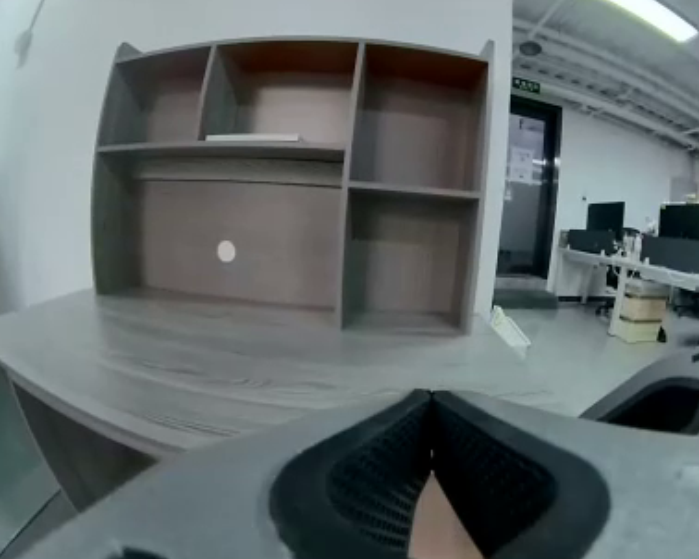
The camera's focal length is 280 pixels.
In this photo, of the surface at (241, 63) and the surface at (633, 297), the one closer to the camera is the surface at (241, 63).
Between the surface at (618, 304) and the surface at (629, 161), the one lying at greater depth is the surface at (629, 161).
Comparing how far the surface at (348, 76) and the surface at (537, 439) are from the camera, the farther is the surface at (348, 76).
From the look of it, the surface at (409, 134) is 557 millimetres from the camera.
The distance separating the surface at (629, 161) and the surface at (633, 297) is roughly 2378 millimetres.
The 3D distance between the surface at (348, 76) and the surface at (618, 304) comes to 2879 millimetres.
